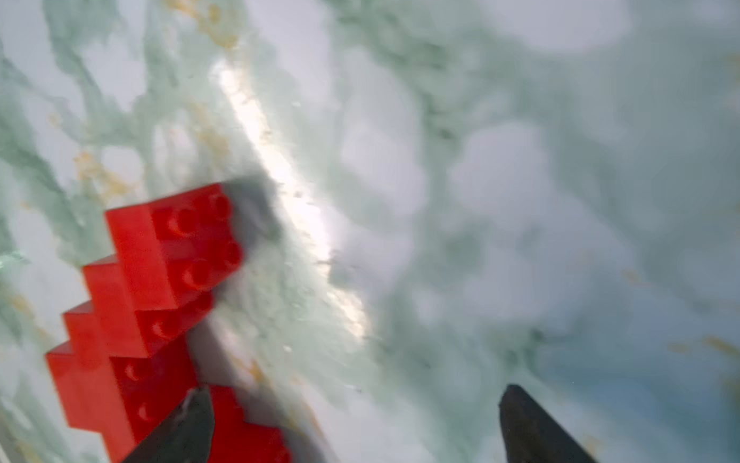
### What distance separates the surface at x=387, y=178 from the camera? Report lengths in m. Format: JSON
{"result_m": 0.109}

### Find the depth of the surface at x=376, y=325. Report lengths in m. Format: JSON
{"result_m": 0.124}

### Let me know the depth of the surface at x=414, y=115. Report lengths in m. Format: JSON
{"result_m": 0.102}

### hey which is further back, the surface at x=728, y=74 or the surface at x=105, y=41
Format: JSON
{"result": "surface at x=105, y=41"}

### Is the surface at x=256, y=269 out past 0.083 metres from the camera? Format: JSON
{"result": true}

